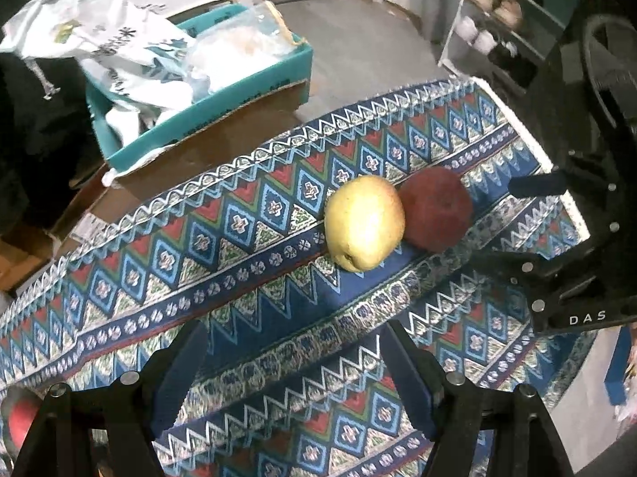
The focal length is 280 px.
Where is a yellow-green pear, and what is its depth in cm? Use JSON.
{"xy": [364, 220], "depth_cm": 18.2}
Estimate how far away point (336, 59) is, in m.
0.848
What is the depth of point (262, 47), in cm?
34.3
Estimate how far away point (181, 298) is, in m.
0.221
